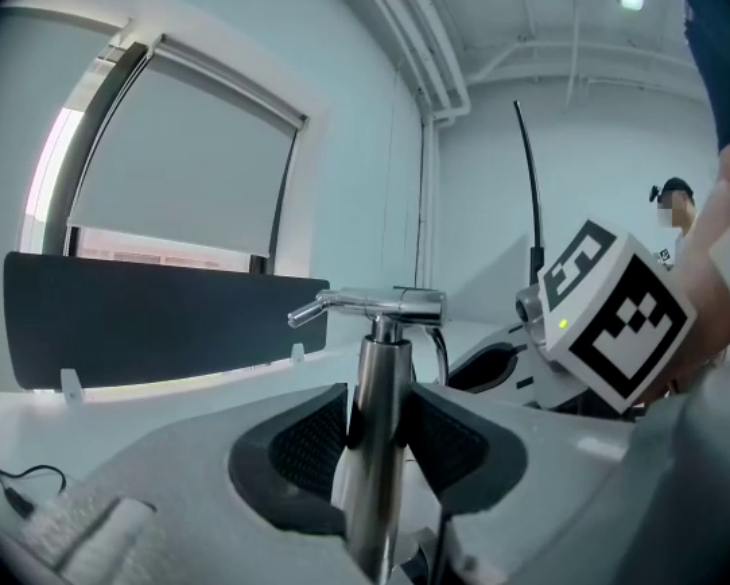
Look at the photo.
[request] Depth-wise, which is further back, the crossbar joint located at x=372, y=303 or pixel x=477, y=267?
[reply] Pixel x=477, y=267, I'd say.
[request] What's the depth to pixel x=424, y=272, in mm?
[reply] Estimated at 1531 millimeters.
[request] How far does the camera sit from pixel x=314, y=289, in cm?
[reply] Somewhere near 62.2 centimeters.
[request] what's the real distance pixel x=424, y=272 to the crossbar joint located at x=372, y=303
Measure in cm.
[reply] Best guess: 151.9 centimeters.
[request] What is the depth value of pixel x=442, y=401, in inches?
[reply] Roughly 3.3 inches.
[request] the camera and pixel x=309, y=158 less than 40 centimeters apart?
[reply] no
